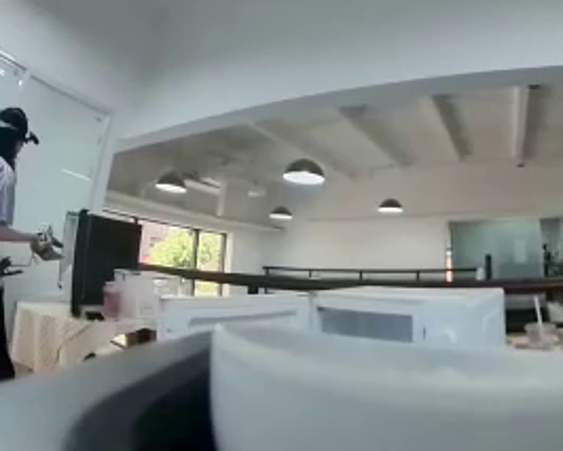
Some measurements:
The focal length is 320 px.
I'd like the distance from the camera to the surface at (553, 210).
Answer:
4.30 m.
Compute the depth of the surface at (409, 305) in camera coordinates.
Answer:
0.64 m.
Looking at this photo, what's the depth of the surface at (401, 189)?
Answer:
6.15 m.
From where this photo was taken, how far away is the surface at (432, 238)?
Answer:
5.62 m.
distance the surface at (409, 305) and the surface at (265, 24)
Answer:
2.58 m.
Tell me the distance from the viewpoint to the surface at (525, 193).
Answer:
4.64 m.
